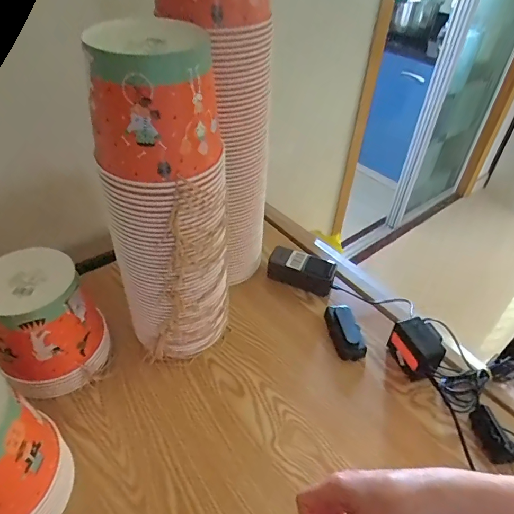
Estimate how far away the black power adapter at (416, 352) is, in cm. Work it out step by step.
Opposite edges: (395, 322), (434, 372)
Real size ≈ 10.5 cm
Apparent size = √((434 - 395)² + (372 - 322)²) = 63 px
Focal length ≈ 410 px
Distance from the camera = focal length · real size / apparent size = 410 · 10.5 / 63 = 68.3 cm
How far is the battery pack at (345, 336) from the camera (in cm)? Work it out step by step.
Opposite edges: (335, 305), (355, 361)
Real size ≈ 10.5 cm
Apparent size = √((355 - 335)² + (361 - 305)²) = 59 px
Distance from the camera = focal length · real size / apparent size = 410 · 10.5 / 59 = 73.0 cm
